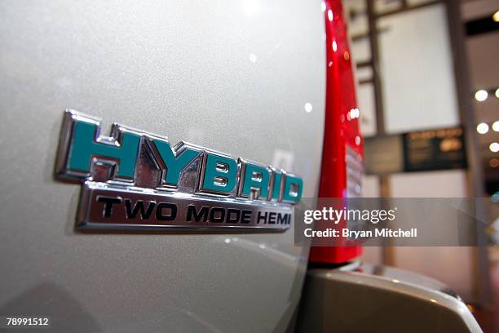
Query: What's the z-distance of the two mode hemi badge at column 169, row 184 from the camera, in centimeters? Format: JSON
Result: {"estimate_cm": 22.8}
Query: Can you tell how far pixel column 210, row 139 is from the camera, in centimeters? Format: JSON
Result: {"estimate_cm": 25.8}
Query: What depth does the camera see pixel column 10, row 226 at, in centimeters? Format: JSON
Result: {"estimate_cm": 17.7}
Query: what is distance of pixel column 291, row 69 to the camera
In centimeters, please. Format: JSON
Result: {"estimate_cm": 33.8}
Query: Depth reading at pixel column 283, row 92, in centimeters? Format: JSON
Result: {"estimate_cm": 32.5}
